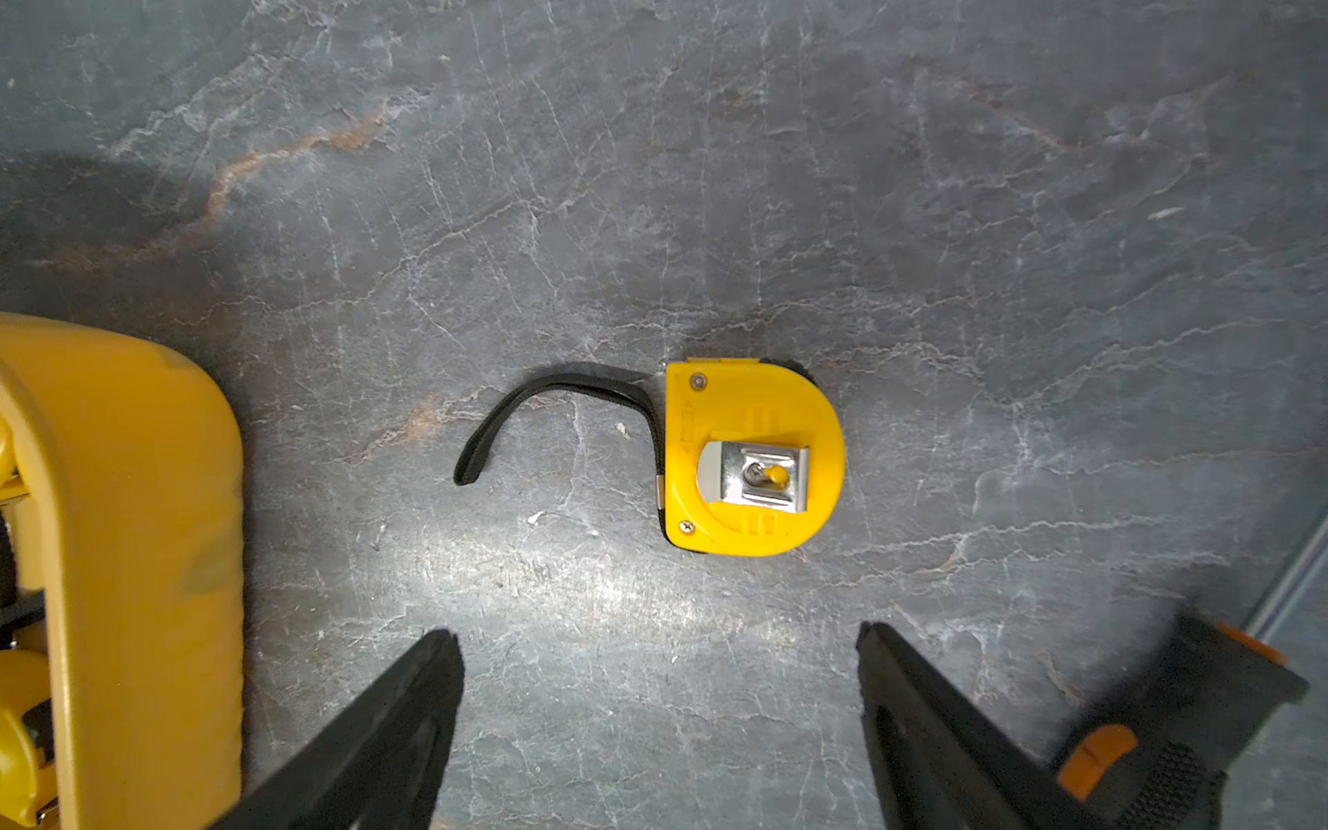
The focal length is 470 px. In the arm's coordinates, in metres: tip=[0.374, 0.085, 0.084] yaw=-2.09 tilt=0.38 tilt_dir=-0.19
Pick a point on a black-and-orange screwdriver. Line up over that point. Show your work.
Black-and-orange screwdriver: at (1145, 768)
Where the gripper would land: (685, 529)
Offset right in the image ≈ 0.139 m
Offset up in the image ≈ -0.053 m
Image right, in the arm's axes = (cos(yaw), sin(yaw)) = (cos(-2.09), sin(-2.09)) = (-0.496, -0.868)
Image up, in the arm's axes = (-sin(yaw), cos(yaw)) = (0.868, -0.496)
Move = offset right * image right + offset up * image up = 0.139 * (-0.496, -0.868) + (-0.053) * (0.868, -0.496) = (-0.115, -0.094) m
Target = tip + move = (0.374, 0.085) + (-0.115, -0.094) = (0.259, -0.009) m
Distance to move = sqrt((-0.115)^2 + (-0.094)^2) = 0.149 m
Lined up to begin with (within 0.02 m)? 0.149 >= 0.02, so no
